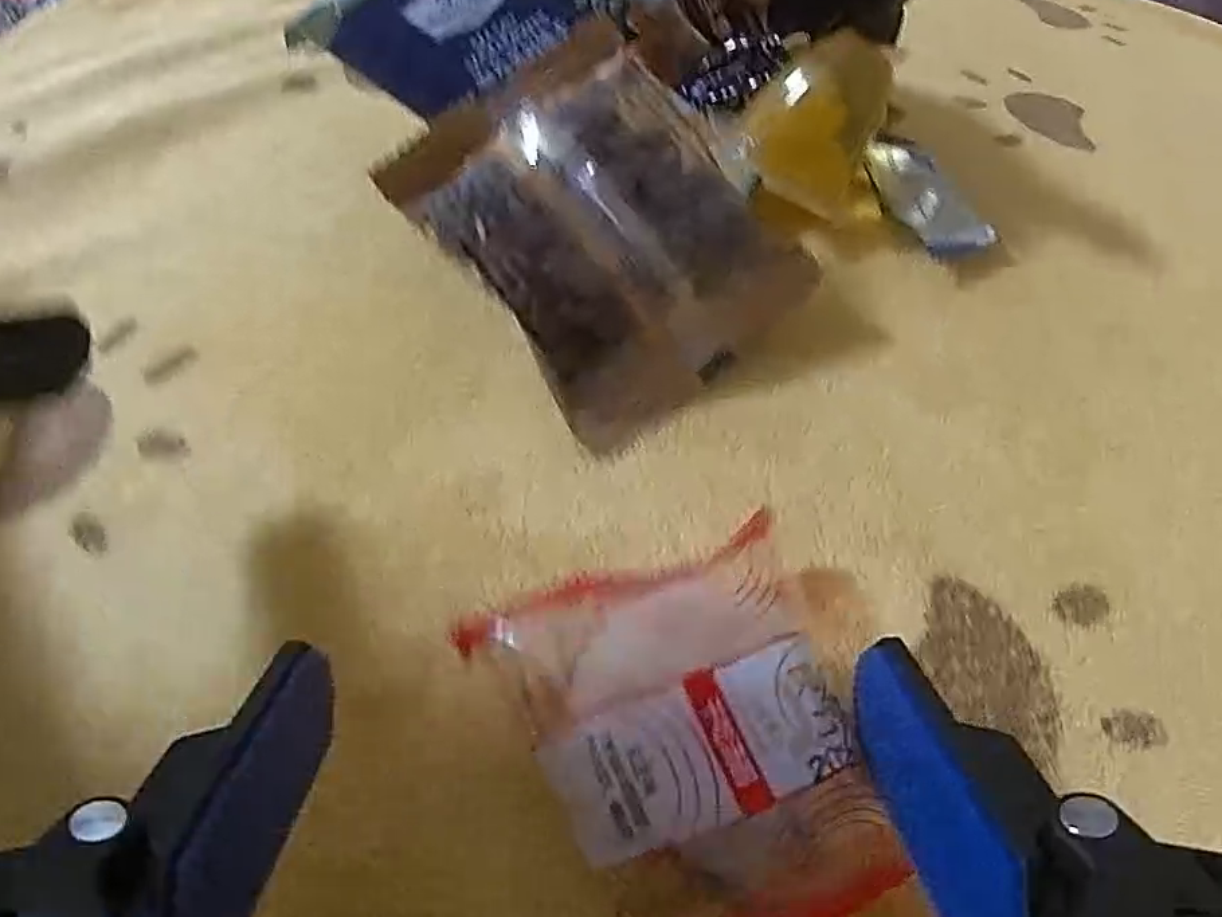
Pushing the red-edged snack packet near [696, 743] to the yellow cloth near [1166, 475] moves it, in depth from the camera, farther
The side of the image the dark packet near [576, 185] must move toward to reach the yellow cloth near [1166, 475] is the right.
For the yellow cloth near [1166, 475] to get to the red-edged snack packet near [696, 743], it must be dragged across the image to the left.
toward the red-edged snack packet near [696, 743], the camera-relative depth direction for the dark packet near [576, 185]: closer
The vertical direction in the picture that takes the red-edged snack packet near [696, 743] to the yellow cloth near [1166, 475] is up.
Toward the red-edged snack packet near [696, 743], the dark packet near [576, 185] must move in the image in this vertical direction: down.
